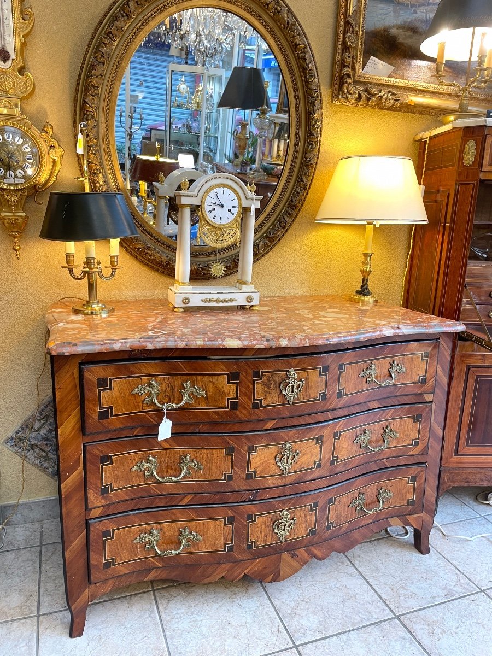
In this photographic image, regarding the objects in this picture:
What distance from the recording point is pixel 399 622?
1.56m

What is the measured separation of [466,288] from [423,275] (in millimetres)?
229

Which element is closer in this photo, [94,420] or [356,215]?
[94,420]

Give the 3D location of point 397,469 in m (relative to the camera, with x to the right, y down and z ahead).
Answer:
(0.57, 0.53, 1.77)

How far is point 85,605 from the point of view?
1442 millimetres

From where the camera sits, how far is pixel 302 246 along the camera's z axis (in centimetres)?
208

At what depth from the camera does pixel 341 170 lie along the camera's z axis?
189 centimetres

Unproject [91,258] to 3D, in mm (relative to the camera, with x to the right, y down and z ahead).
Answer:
(-526, -235, 1598)

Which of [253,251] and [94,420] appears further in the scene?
[253,251]

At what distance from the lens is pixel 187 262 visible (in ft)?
5.45

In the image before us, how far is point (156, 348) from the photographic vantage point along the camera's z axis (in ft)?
4.30

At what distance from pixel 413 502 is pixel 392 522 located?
12 centimetres

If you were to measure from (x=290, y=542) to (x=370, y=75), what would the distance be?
1.86m

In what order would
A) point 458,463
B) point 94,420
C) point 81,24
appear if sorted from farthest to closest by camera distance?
point 458,463 > point 81,24 > point 94,420

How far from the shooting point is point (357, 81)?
196 centimetres

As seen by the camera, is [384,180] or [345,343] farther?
[384,180]

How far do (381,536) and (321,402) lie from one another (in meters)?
0.87

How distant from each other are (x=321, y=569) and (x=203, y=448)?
77cm

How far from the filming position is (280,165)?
195 centimetres

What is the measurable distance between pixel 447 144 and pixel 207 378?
4.57ft

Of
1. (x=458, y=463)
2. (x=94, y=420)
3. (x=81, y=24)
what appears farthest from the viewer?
(x=458, y=463)

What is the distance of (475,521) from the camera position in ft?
6.92

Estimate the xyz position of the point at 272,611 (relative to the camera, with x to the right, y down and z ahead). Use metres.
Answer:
(0.09, 0.95, 1.58)
